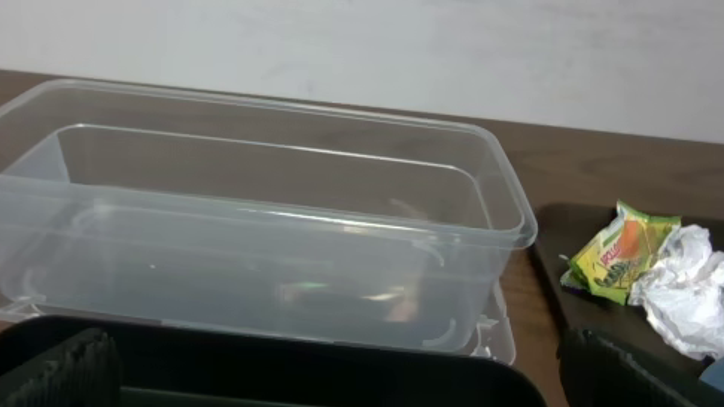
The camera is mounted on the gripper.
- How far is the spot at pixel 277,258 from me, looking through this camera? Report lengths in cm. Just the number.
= 25.9
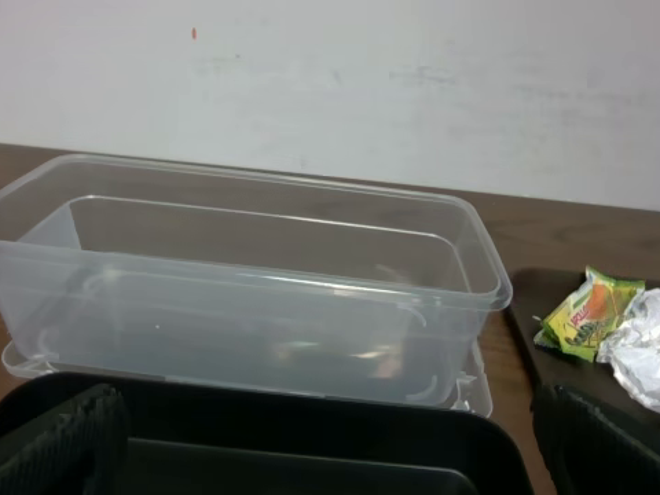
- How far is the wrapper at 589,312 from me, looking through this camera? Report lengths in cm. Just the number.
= 37.1
